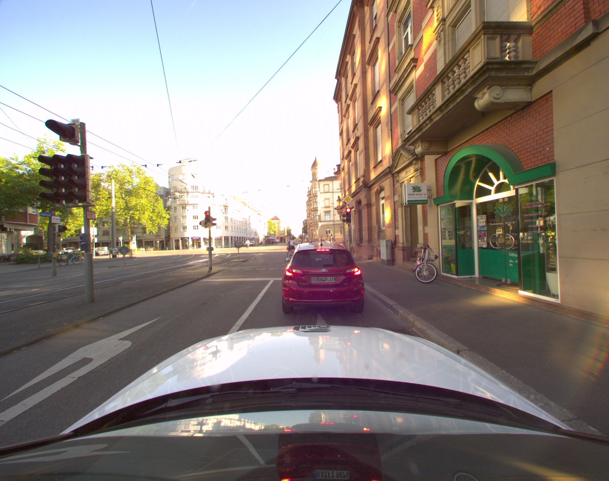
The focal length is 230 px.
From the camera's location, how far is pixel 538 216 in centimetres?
465

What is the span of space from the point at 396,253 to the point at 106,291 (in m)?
11.2

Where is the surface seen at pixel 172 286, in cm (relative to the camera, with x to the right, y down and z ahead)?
(-438, 152, 732)

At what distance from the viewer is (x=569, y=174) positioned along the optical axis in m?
3.78

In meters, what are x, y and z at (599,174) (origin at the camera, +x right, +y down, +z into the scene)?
(4.36, -0.96, 3.41)

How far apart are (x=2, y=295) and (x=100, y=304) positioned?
4.73 metres

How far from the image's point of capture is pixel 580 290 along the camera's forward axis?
3689mm

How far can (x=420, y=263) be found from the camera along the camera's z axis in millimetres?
7185

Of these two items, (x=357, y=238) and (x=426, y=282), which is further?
(x=357, y=238)

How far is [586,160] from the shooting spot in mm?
3556

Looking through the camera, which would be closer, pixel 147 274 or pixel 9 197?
pixel 147 274

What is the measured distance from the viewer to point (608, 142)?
3313 millimetres

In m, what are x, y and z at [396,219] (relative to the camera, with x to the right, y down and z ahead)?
(4.21, -0.92, 10.98)

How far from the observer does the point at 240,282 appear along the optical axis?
830cm

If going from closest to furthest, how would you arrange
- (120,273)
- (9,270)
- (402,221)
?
(402,221) → (120,273) → (9,270)

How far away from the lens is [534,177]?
169 inches

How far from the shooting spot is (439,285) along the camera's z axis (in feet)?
21.0

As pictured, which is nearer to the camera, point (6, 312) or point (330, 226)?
point (6, 312)

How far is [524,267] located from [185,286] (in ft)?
30.7

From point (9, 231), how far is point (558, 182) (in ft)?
138

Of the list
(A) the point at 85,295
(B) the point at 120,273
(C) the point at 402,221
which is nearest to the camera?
(A) the point at 85,295

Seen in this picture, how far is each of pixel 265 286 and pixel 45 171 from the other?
5.87 m

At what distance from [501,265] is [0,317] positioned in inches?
446
